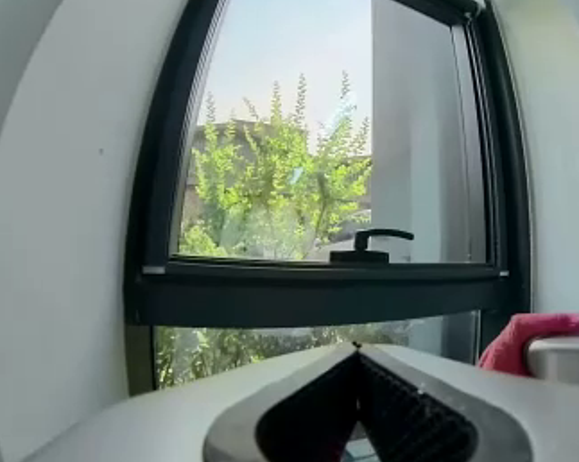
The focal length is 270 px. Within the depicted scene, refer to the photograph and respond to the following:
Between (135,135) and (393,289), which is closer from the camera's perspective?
(135,135)

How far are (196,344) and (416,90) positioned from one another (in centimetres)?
79.0

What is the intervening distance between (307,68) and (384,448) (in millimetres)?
645

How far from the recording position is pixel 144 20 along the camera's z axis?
25.8 cm

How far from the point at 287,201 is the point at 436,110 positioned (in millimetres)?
496

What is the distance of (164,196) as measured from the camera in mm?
384

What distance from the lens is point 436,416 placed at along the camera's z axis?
59mm

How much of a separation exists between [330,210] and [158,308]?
0.359 meters

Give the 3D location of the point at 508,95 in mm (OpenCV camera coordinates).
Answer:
(536, -342, 486)

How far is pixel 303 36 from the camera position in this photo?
0.548m

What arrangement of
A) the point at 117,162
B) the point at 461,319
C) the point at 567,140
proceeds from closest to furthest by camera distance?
the point at 117,162 < the point at 567,140 < the point at 461,319

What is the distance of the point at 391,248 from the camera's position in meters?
0.512

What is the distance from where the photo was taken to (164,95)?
382 millimetres

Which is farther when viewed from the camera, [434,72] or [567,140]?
[434,72]

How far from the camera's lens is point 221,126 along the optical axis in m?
0.505

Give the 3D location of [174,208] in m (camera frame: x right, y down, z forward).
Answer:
(-0.179, -0.033, 0.421)

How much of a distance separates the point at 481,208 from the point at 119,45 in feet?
2.346

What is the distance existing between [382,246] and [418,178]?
0.239 meters

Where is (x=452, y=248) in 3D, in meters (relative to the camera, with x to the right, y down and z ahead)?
(0.422, 0.051, 0.624)

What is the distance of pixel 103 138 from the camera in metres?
0.251

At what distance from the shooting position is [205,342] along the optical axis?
19.32 inches

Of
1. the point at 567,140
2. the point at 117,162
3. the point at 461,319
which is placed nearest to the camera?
the point at 117,162
